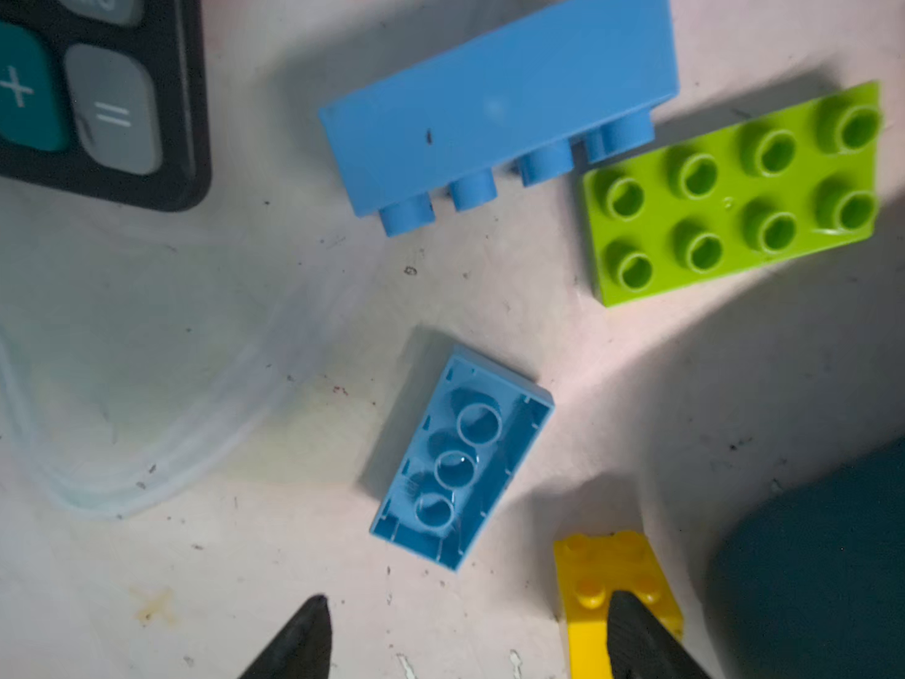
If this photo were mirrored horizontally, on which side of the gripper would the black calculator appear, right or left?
Right.
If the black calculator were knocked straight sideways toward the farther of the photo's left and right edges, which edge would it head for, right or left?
Right.
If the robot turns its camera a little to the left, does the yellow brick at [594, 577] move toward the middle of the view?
No.
